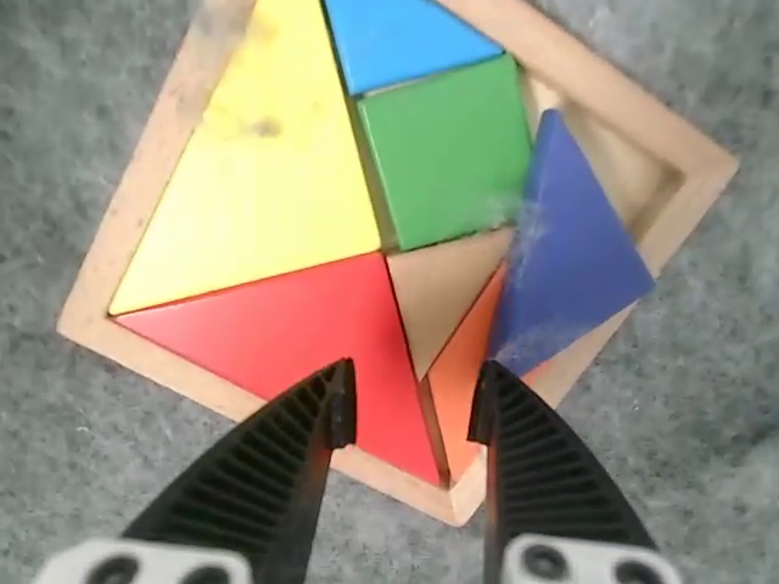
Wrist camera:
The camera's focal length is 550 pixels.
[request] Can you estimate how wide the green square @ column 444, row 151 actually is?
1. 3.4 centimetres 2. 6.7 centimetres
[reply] 1
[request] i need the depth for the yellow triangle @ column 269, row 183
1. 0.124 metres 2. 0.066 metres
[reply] 1
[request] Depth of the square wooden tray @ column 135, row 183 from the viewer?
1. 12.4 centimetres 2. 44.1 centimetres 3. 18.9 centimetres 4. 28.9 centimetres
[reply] 1
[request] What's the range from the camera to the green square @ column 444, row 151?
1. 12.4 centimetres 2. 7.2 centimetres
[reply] 1
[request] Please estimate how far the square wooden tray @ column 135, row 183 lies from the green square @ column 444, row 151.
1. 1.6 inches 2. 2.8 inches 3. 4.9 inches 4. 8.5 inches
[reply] 2
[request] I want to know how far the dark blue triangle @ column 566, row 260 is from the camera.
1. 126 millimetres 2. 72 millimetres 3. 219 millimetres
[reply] 1
